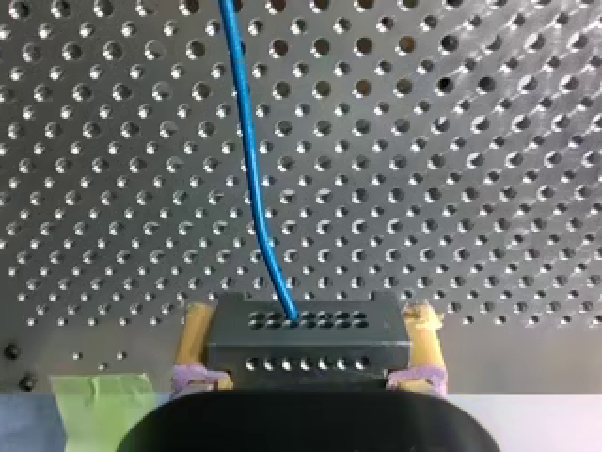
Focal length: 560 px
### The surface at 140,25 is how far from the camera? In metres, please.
0.263 metres.

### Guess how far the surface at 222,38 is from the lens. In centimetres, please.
26.8 centimetres.

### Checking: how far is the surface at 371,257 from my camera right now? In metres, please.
0.334 metres.

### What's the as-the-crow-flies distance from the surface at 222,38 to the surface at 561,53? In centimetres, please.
15.8 centimetres.

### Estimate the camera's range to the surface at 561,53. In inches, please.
10.5 inches.

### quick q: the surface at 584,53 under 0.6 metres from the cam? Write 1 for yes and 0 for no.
1

